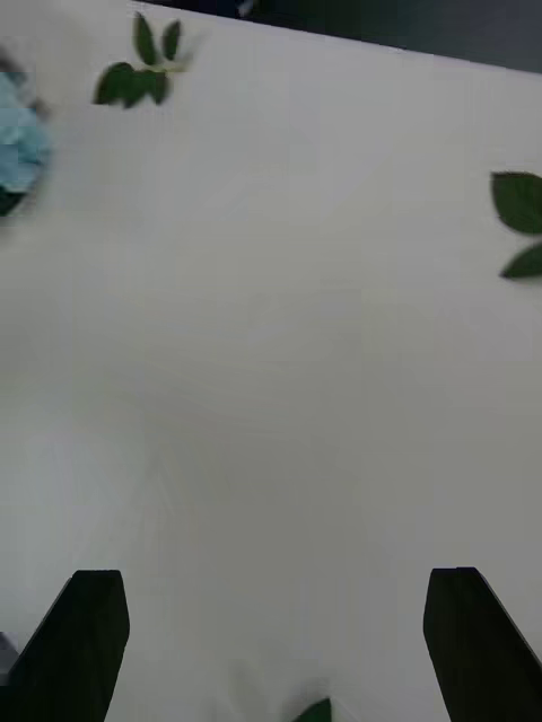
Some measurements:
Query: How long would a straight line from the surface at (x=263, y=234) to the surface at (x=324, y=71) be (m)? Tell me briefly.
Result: The surface at (x=263, y=234) and the surface at (x=324, y=71) are 0.199 m apart.
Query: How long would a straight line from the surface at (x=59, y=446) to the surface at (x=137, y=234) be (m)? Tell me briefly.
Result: The surface at (x=59, y=446) and the surface at (x=137, y=234) are 0.254 m apart.
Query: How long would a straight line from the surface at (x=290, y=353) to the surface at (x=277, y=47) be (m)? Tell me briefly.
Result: The surface at (x=290, y=353) and the surface at (x=277, y=47) are 0.372 m apart.
